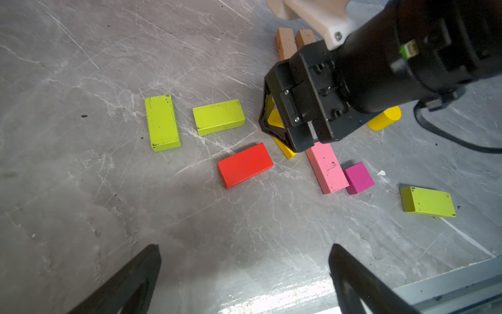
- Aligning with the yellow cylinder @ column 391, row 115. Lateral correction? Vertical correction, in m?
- 0.204 m right; 0.024 m up
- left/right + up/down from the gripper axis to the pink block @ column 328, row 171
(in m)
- 0.105 m right; 0.028 m down
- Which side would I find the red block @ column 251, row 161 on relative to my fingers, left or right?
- Right
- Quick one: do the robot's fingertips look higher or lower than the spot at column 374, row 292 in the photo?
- Higher
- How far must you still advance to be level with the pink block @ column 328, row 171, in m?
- ~0.122 m
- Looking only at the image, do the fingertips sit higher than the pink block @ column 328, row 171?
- No
